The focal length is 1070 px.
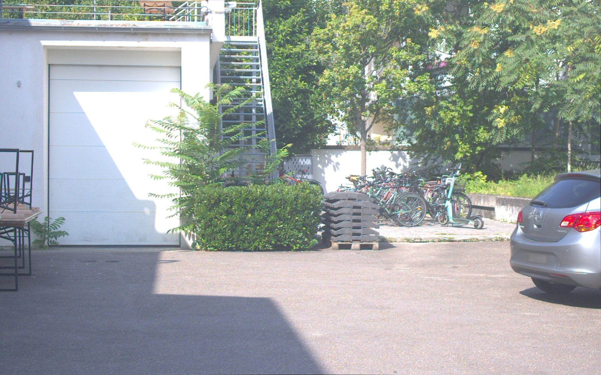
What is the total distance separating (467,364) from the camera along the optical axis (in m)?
8.14

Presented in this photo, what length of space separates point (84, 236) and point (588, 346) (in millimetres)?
12747

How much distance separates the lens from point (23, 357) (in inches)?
312

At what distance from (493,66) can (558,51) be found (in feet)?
5.61

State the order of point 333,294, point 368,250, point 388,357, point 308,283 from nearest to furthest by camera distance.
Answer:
1. point 388,357
2. point 333,294
3. point 308,283
4. point 368,250

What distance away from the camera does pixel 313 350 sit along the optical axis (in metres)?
8.48

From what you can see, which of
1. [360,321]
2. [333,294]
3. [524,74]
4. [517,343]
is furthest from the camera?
[524,74]

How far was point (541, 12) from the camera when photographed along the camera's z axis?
25.5 meters

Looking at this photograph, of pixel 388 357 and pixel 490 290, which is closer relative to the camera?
pixel 388 357

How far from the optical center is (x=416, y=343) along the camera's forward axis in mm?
8858

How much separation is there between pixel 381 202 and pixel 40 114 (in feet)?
23.9

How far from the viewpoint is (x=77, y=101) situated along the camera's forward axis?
19899mm

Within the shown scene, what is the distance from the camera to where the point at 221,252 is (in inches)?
691

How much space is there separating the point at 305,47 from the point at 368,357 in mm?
22898

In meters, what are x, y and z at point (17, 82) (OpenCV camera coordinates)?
(-5.00, -1.79, 19.09)

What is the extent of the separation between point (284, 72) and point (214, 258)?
590 inches

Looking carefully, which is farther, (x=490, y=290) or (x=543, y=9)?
(x=543, y=9)

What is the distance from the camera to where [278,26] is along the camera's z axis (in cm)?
3069

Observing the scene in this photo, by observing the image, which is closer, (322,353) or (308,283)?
(322,353)

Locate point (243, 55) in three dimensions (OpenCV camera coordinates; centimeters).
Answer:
(-157, -362, 3042)

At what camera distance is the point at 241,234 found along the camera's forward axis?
17.5 meters

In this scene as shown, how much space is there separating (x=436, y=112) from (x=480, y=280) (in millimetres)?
13710

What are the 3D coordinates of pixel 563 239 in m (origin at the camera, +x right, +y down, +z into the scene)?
(2.75, 0.58, 11.12)
